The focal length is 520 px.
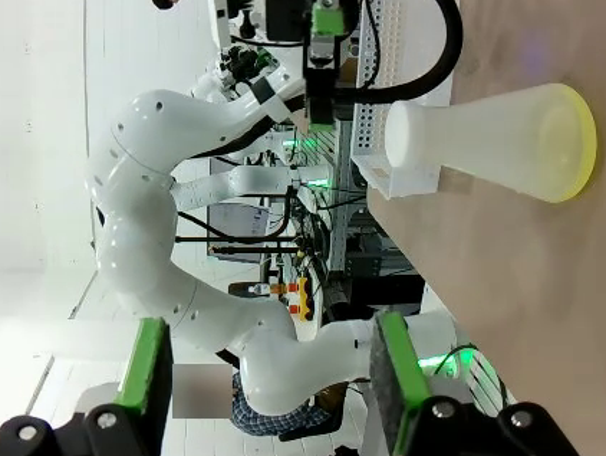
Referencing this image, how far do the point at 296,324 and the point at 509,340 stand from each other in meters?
1.677

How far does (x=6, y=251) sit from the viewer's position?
426.8 cm

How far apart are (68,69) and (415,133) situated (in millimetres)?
4225

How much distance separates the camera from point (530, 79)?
1.557 ft

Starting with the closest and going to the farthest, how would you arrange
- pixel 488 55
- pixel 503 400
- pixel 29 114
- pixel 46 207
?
1. pixel 488 55
2. pixel 503 400
3. pixel 29 114
4. pixel 46 207

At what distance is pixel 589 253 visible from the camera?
1.308 ft

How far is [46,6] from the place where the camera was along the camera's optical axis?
3617 millimetres

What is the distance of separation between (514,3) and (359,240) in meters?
1.841

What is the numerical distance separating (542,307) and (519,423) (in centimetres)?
41.2

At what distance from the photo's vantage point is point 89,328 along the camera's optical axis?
13.273ft

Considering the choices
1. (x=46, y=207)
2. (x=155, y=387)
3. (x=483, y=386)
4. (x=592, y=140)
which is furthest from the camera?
(x=46, y=207)

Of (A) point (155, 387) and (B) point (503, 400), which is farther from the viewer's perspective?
(B) point (503, 400)

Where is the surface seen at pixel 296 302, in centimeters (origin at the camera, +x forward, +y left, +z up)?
(218.2, 2.4, -31.5)

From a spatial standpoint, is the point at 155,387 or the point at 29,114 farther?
the point at 29,114

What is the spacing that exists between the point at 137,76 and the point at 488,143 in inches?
164.65

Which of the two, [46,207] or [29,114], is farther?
[46,207]

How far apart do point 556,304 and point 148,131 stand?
1.691 feet

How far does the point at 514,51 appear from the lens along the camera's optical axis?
496mm

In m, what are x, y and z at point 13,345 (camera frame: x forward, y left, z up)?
(3.659, 2.293, -0.980)

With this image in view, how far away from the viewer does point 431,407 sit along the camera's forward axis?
10.4 centimetres

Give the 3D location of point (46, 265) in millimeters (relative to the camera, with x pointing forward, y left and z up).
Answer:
(4441, 2374, -373)

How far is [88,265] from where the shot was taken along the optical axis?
457.2 cm

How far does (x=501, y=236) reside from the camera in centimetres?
54.6
